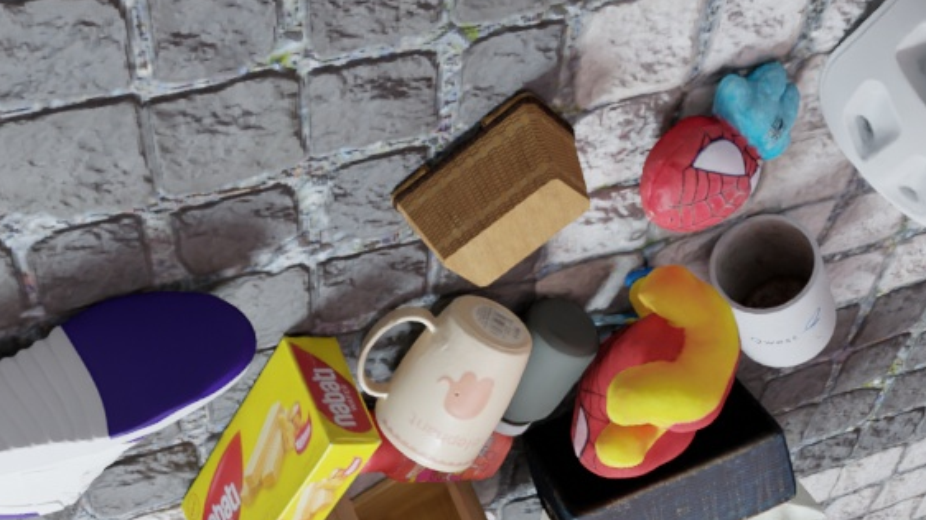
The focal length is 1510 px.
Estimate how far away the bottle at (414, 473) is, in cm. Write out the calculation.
Endpoints: (367, 464), (508, 455)
Real size ≈ 10.7 cm
Apparent size = √((508 - 367)² + (464 - 455)²) = 141 px
Depth = focal length × real size / apparent size = 1510 × 10.7 / 141 = 114.6 cm
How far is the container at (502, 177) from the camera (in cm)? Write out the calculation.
Endpoints: (423, 243), (571, 128)
Real size ≈ 11.5 cm
Apparent size = √((571 - 423)² + (243 - 128)²) = 187 px
Depth = focal length × real size / apparent size = 1510 × 11.5 / 187 = 92.9 cm
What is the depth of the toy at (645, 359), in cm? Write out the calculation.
Endpoints: (707, 281), (603, 478)
Real size ≈ 16.2 cm
Apparent size = √((707 - 603)² + (478 - 281)²) = 223 px
Depth = focal length × real size / apparent size = 1510 × 16.2 / 223 = 109.7 cm
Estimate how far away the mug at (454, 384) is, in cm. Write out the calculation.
Endpoints: (457, 296), (456, 474)
Real size ≈ 12.4 cm
Apparent size = √((457 - 456)² + (474 - 296)²) = 178 px
Depth = focal length × real size / apparent size = 1510 × 12.4 / 178 = 105.2 cm
